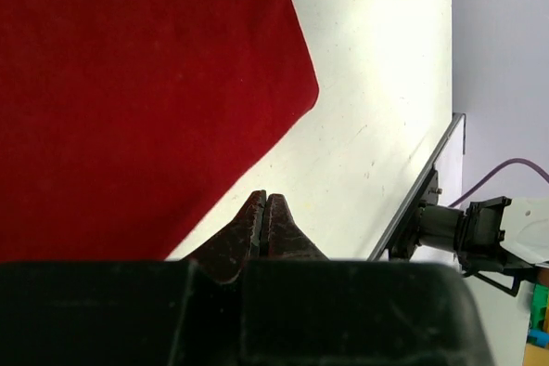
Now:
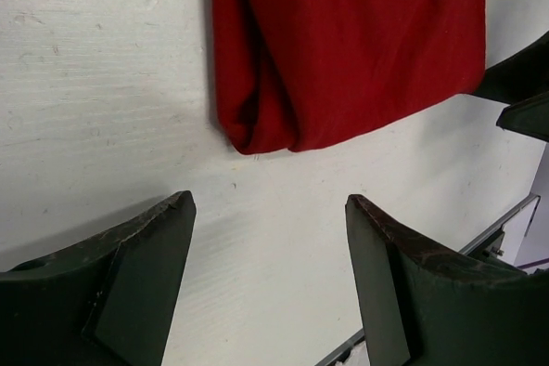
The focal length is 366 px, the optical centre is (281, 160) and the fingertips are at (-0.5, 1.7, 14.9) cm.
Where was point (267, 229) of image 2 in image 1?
out of view
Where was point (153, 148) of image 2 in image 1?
out of view
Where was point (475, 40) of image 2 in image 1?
[294, 62]
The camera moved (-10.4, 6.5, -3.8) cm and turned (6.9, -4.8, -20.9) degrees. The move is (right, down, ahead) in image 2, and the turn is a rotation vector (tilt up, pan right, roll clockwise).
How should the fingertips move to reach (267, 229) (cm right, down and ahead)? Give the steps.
In image 1: out of view, so can't triangulate
Estimated depth ≈ 20.8 cm
Right of the camera = (x − centre x) × depth / focal length = (267 − 281) × 20.8 / 366 = -0.8 cm
Down from the camera = (y − centre y) × depth / focal length = (229 − 160) × 20.8 / 366 = 3.9 cm
From the fingertips = (right, down, depth) − fingertips = (-0.8, 3.9, 20.8) − (-0.5, 1.7, 14.9) = (-0.3, 2.2, 5.9) cm
If I closed now, would that point be between the fingertips? no
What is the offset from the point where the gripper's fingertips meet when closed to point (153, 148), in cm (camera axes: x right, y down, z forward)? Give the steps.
In image 1: out of view, so can't triangulate
Estimated depth ≈ 14.5 cm
Right of the camera = (x − centre x) × depth / focal length = (153 − 281) × 14.5 / 366 = -5.1 cm
Down from the camera = (y − centre y) × depth / focal length = (148 − 160) × 14.5 / 366 = -0.5 cm
From the fingertips = (right, down, depth) − fingertips = (-5.1, -0.5, 14.5) − (-0.5, 1.7, 14.9) = (-4.6, -2.2, -0.4) cm
If I closed now, would that point be between the fingertips? maybe
